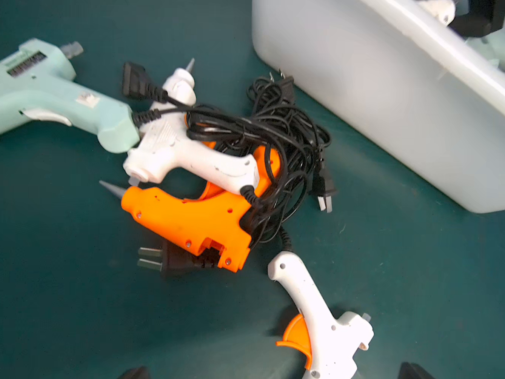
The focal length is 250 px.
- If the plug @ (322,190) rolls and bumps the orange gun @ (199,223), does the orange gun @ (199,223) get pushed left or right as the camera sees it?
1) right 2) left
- 2
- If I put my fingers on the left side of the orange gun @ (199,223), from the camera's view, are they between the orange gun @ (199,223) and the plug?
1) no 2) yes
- 1
